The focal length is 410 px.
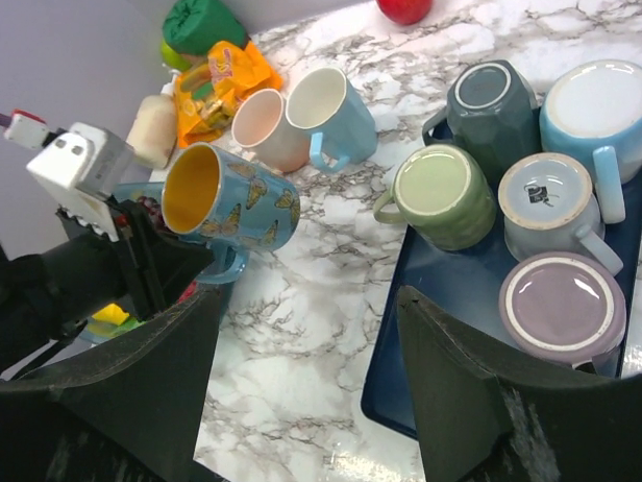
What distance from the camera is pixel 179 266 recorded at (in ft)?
1.21

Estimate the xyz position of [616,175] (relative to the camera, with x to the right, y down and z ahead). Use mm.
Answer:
(236, -52, 321)

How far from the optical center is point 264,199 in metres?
0.38

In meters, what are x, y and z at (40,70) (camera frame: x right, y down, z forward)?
(-0.460, -0.279, 0.667)

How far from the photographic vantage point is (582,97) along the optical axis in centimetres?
33.2

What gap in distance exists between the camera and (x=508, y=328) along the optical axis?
12.23 inches

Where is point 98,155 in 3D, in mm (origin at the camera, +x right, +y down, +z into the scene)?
(-141, -54, 259)

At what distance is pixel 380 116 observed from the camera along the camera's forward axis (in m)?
0.55

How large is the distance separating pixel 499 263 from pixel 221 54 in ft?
1.81

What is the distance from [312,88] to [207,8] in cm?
32.9

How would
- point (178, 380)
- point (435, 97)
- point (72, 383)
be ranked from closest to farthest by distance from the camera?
point (72, 383)
point (178, 380)
point (435, 97)

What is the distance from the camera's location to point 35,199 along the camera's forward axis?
0.68 m

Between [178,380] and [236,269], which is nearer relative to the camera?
[178,380]

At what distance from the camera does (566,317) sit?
0.29 m

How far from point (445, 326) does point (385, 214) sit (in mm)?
360

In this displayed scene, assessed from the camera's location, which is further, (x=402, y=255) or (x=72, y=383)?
(x=402, y=255)

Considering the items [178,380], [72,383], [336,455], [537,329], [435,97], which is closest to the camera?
[72,383]

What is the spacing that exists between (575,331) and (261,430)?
368mm

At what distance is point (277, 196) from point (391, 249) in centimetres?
15.9

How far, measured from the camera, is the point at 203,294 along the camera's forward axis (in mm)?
135

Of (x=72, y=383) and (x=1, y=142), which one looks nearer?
(x=72, y=383)

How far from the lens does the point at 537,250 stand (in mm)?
352

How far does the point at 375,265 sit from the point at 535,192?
0.20 meters
